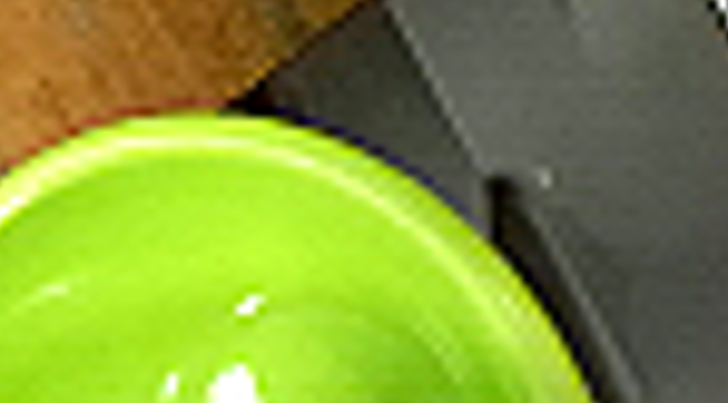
Q1. What depth would a depth sensor at the camera report for the green bowl at (221, 368) in centimeters? Leave out the unit.
A1. 17.0

Q2. Find the distance between the point at (486, 14) and the camera. [centimeters] Leave out the unit.
A2. 64.5

Q3. Does the point at (565, 191) appear closer to the camera than the point at (24, 191) in this picture? (yes/no)
A3. no

Q4. What depth would a depth sensor at the camera report for the point at (457, 299) in centimeters? Leave out the unit.
A4. 13.4

Q5. i need the depth for the point at (427, 201)
[centimeters] Leave out the unit.
A5. 13.7

Q6. Roughly how far is the point at (24, 122) from the point at (457, 299) in the actual scene in centimeters? Leave out the unit.
A6. 138.6

